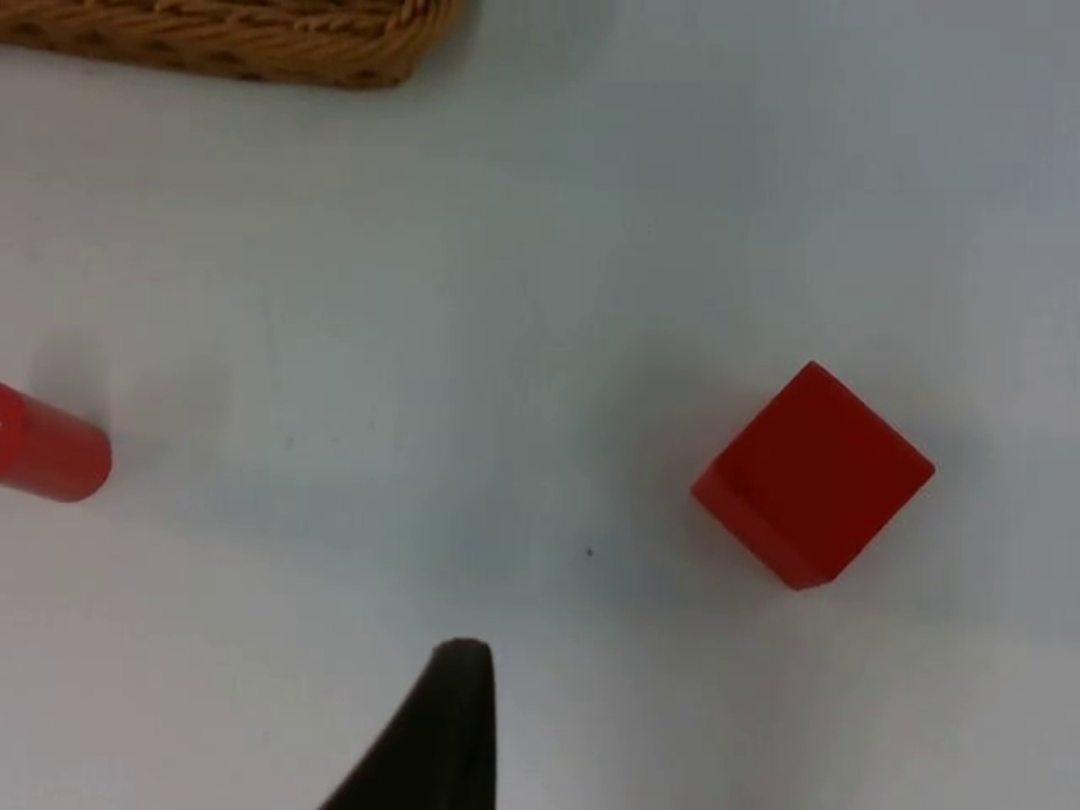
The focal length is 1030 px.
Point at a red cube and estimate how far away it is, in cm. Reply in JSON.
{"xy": [814, 475], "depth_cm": 31.0}
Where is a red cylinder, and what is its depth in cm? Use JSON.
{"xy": [48, 449], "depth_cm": 32.5}
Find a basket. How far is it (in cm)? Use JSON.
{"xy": [255, 44], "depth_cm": 35.2}
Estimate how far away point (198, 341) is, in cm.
37.9
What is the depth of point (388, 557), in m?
0.36
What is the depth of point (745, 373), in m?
0.37
